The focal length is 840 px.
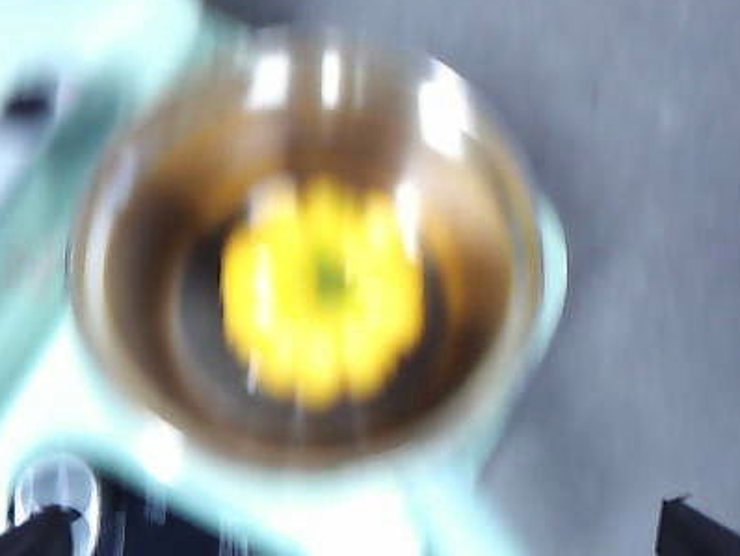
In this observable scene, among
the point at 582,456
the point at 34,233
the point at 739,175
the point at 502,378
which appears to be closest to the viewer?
the point at 502,378

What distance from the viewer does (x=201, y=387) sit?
0.290m

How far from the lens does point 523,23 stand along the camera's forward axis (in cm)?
44.4

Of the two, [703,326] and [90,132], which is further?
[703,326]

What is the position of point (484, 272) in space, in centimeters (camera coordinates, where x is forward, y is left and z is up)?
(28.6, -3.9, 0.2)

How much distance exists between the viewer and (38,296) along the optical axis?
32.9 cm

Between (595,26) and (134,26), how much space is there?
9.45 inches

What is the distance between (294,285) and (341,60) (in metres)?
0.079

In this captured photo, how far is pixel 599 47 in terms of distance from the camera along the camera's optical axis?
445 mm

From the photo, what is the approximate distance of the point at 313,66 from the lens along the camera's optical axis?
0.280 meters

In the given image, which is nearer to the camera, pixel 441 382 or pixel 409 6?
pixel 441 382

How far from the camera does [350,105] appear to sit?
0.938 ft

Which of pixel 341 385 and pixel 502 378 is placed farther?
pixel 341 385

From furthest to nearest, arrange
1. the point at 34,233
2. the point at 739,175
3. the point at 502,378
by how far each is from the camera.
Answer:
the point at 739,175
the point at 34,233
the point at 502,378

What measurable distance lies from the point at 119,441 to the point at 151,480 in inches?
0.80

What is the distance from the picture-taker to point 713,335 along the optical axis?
41.9 cm

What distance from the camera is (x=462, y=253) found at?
0.295 m

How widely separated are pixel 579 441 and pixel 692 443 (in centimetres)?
5.6

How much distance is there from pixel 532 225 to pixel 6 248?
18.6 centimetres

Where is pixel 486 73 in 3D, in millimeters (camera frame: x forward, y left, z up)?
(437, -59, 104)

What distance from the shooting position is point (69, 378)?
0.339m

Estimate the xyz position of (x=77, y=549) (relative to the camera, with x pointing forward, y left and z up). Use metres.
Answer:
(0.318, 0.113, -0.105)

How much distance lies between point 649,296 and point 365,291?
0.185 m
